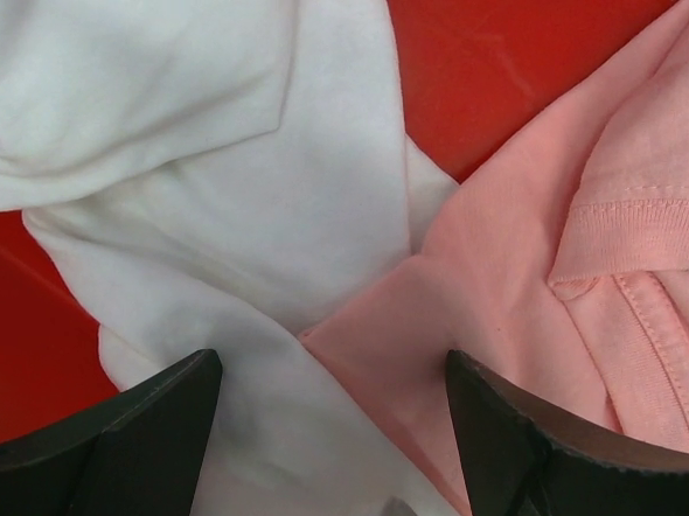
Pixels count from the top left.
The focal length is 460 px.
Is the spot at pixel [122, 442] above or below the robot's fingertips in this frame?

In the frame, the spot at pixel [122, 442] is below the robot's fingertips.

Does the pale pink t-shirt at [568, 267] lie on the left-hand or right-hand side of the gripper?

From what I can see, right.

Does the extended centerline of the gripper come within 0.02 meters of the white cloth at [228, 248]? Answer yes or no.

no

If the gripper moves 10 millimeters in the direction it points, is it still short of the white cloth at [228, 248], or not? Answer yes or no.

yes

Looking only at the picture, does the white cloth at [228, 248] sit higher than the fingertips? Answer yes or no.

Yes.

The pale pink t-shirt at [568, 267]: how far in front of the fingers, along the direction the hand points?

I'd say 1.5 centimeters.

